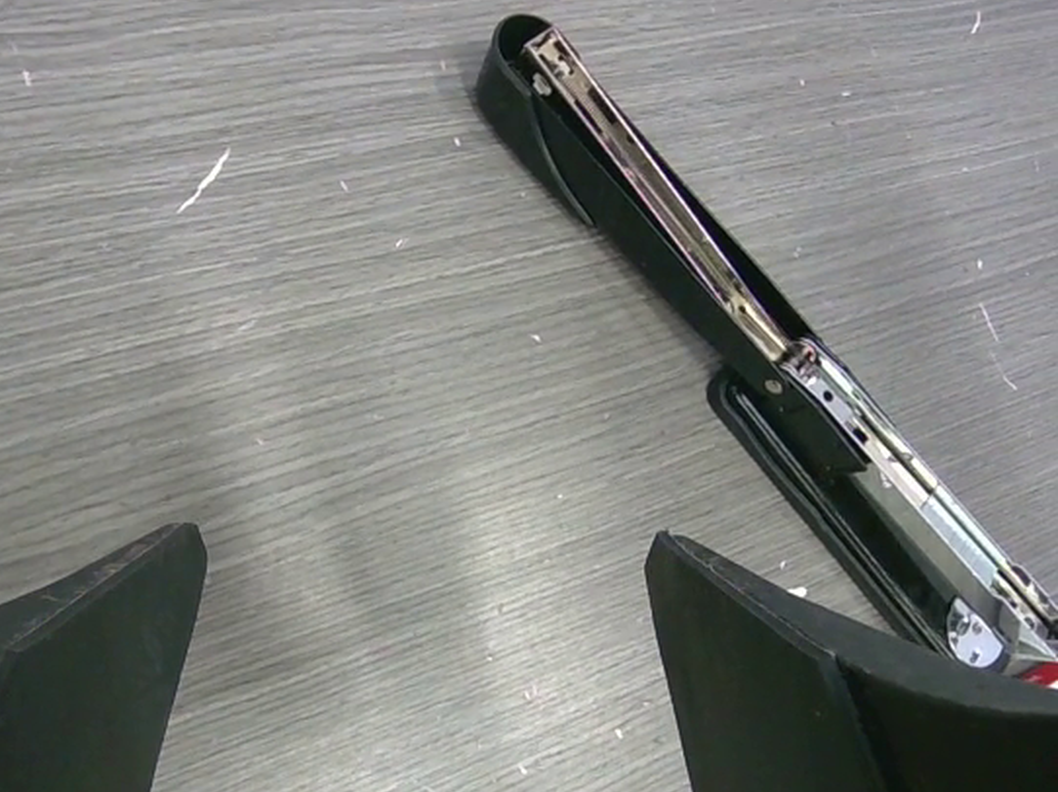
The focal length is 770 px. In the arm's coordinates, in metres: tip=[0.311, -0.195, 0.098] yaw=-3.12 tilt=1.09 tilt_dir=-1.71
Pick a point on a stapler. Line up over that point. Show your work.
Stapler: at (926, 562)
Where the gripper would land: (346, 562)
Gap right in the picture ≈ 0.201 m
Gap up in the picture ≈ 0.002 m
Picture right, in the arm's axes = (cos(yaw), sin(yaw)) = (cos(-3.12), sin(-3.12)) = (-1.000, -0.022)
Picture up, in the arm's axes = (-sin(yaw), cos(yaw)) = (0.022, -1.000)
Move = gap right × picture right + gap up × picture up = 0.201 × (-1.000, -0.022) + 0.002 × (0.022, -1.000) = (-0.201, -0.006) m
New position = tip + move = (0.311, -0.195) + (-0.201, -0.006) = (0.110, -0.201) m
Length of the move = √((-0.201)² + (-0.006)²) = 0.201 m
Already lined up (within 0.02 m)? 0.201 ≥ 0.02, so no
